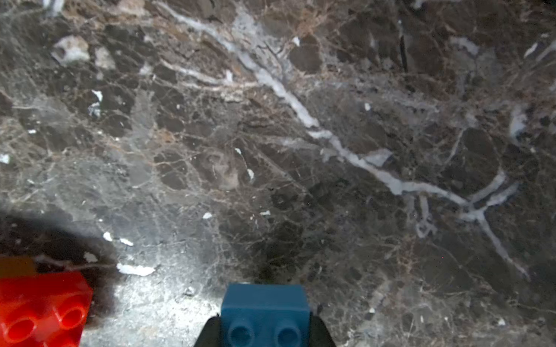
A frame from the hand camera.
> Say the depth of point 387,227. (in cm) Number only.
13.4
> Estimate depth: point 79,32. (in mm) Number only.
116
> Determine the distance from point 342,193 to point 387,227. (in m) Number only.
0.029
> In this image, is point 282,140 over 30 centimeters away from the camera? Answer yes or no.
no
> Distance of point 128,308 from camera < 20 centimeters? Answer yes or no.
yes
